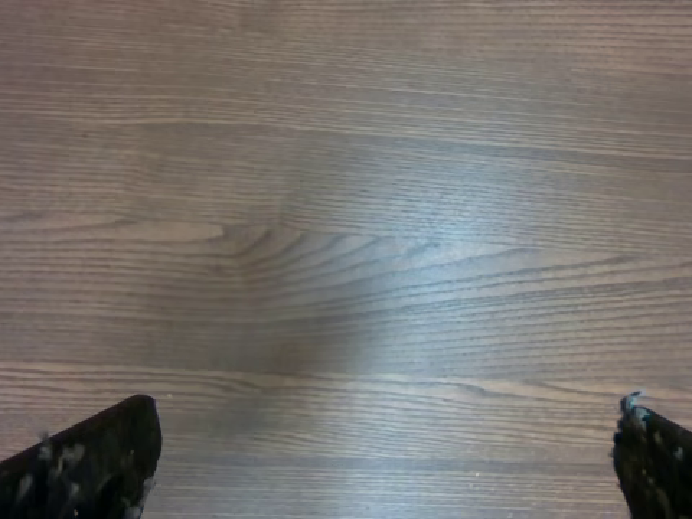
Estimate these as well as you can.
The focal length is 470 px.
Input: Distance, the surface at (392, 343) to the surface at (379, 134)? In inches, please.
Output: 7.3 inches.
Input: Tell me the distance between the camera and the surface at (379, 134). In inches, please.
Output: 16.4 inches.
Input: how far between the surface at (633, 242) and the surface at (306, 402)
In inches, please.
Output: 13.1 inches.
